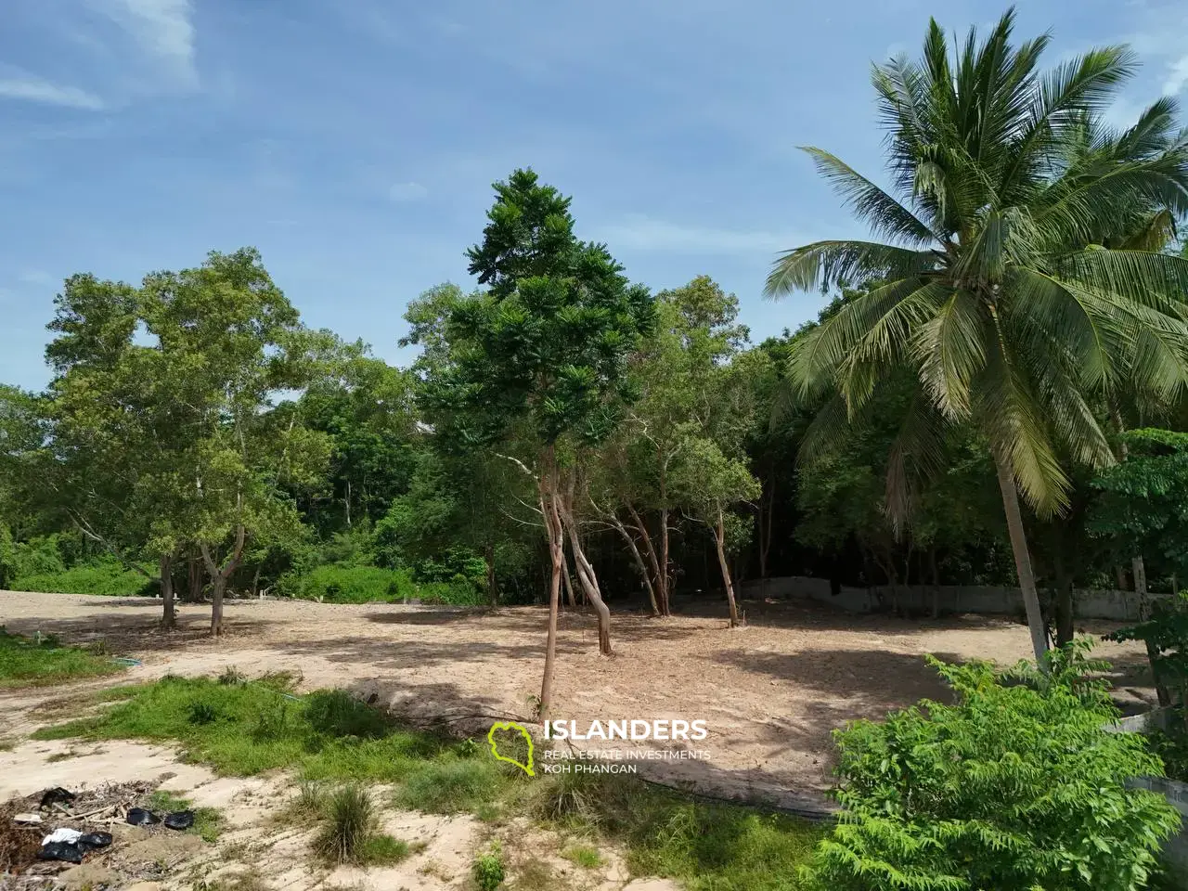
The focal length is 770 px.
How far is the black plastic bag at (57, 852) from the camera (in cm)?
545.7
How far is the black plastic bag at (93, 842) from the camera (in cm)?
566.8
